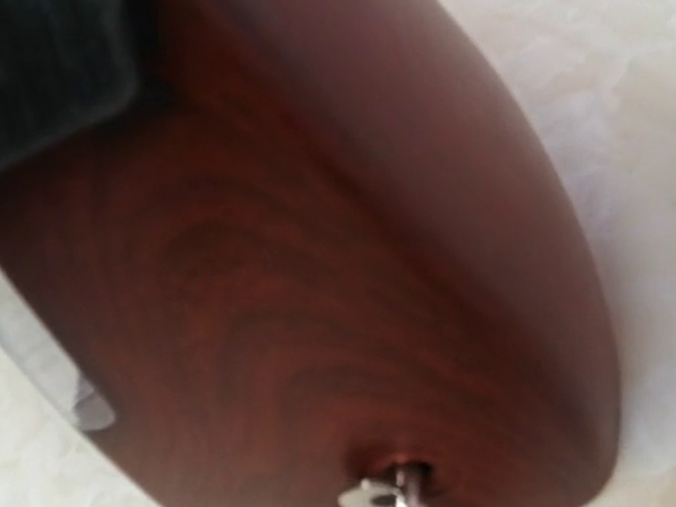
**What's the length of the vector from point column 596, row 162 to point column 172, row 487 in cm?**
14.8 cm

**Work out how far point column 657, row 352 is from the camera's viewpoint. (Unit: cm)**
15.5 cm

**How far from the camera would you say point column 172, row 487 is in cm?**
14.5 cm

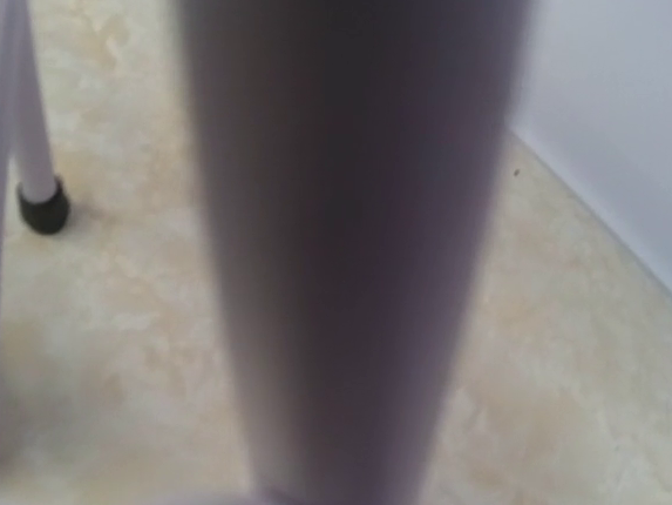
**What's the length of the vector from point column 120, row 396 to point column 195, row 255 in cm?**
6.9 cm

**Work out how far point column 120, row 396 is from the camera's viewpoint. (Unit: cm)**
19.8 cm

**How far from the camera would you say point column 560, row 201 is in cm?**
38.4 cm

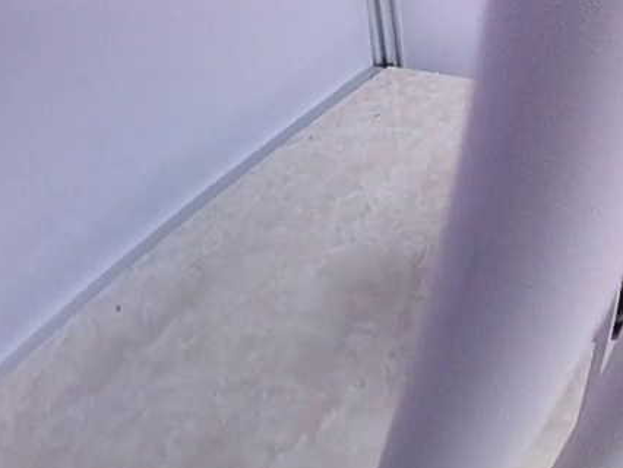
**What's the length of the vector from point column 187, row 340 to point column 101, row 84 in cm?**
21.4 cm

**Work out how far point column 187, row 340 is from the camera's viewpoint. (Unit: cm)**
33.2 cm

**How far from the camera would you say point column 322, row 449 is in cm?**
25.6 cm

